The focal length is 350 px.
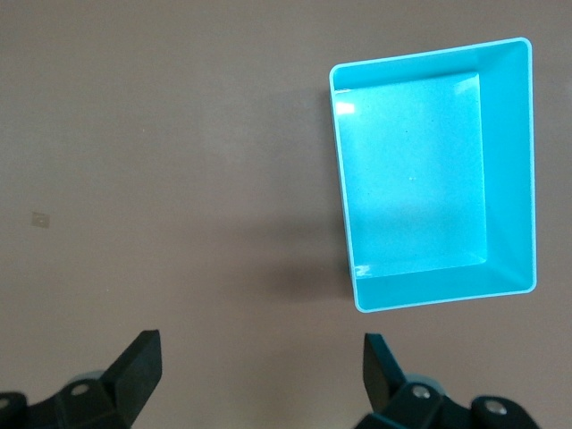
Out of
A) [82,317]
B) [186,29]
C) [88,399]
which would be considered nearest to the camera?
[88,399]

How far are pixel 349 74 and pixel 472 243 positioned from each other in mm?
328

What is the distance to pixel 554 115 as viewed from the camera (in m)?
0.51

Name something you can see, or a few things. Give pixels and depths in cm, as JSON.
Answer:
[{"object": "box", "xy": [509, 161], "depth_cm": 46.6}]

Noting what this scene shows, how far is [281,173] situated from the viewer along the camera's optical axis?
0.54 meters

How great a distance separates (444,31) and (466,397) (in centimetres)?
59.2

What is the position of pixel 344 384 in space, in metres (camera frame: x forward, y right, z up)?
(0.591, 0.097, -0.290)

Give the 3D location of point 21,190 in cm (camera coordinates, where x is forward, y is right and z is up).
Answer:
(55.0, -42.9, 4.0)

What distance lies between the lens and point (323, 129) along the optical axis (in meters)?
0.52

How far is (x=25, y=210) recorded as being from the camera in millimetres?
555

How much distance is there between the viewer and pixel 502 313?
564 mm

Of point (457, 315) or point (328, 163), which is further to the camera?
point (457, 315)

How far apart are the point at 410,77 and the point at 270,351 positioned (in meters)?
0.48

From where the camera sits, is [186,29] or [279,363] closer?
[186,29]

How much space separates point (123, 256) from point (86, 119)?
223 millimetres

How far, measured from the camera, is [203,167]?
0.54 metres

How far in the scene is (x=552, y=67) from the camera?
0.50 metres

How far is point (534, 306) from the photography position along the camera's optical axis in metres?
0.56
